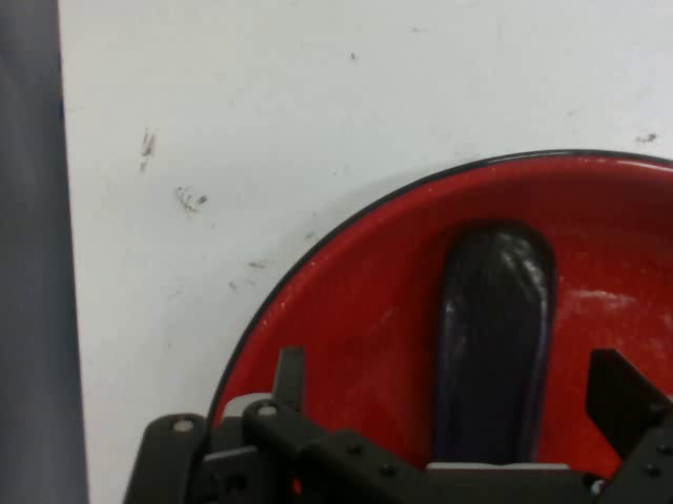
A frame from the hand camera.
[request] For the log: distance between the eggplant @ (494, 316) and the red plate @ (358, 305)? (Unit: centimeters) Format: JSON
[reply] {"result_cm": 5.7}
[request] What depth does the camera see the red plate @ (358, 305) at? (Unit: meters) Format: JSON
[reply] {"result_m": 0.255}
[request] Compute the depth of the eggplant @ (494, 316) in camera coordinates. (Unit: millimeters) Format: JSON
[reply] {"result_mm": 222}
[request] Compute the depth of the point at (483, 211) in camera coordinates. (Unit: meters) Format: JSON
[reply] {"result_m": 0.240}
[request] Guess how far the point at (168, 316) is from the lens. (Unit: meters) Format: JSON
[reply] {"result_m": 0.276}
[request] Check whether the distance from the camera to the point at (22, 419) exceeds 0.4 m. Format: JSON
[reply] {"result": false}
